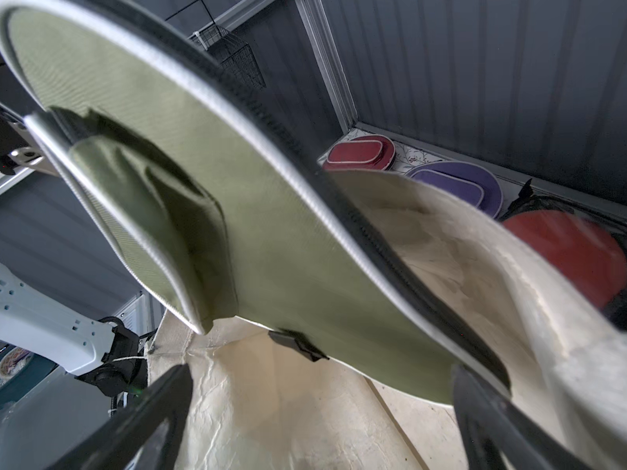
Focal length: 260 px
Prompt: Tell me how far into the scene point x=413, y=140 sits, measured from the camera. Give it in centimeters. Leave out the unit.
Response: 65.5

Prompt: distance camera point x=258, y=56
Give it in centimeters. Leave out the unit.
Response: 65.9

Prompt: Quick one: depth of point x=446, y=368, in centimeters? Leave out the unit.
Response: 11.0

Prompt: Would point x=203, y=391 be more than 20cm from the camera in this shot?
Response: yes

